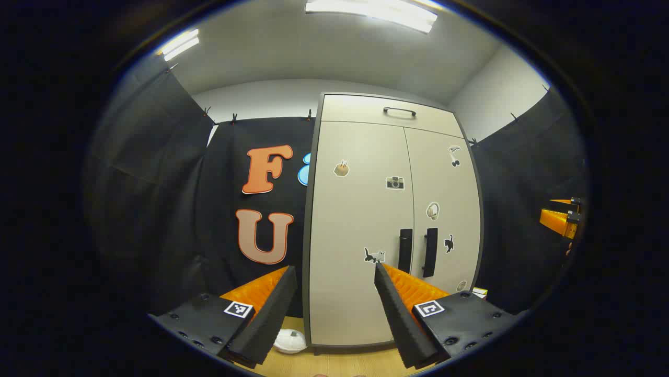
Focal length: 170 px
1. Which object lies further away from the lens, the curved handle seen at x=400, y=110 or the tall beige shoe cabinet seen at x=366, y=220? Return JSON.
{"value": "curved handle"}
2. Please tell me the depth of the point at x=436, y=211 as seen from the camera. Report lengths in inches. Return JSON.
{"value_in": 14.9}
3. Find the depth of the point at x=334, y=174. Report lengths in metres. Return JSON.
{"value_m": 0.409}
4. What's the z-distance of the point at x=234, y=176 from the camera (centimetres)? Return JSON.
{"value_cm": 83.3}
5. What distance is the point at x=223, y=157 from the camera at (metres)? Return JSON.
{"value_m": 0.838}
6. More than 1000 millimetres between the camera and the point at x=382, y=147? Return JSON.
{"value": false}
